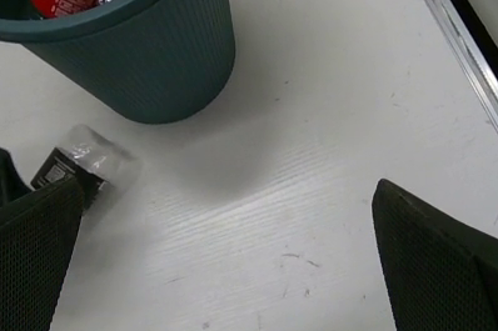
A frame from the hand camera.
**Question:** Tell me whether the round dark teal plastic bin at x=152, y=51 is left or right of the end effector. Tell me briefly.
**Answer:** Pretty sure it's left.

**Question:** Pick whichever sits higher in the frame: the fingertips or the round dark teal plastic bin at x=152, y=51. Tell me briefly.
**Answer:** The round dark teal plastic bin at x=152, y=51 is higher in the frame.

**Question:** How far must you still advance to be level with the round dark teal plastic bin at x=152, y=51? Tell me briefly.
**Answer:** Something like 19.3cm.

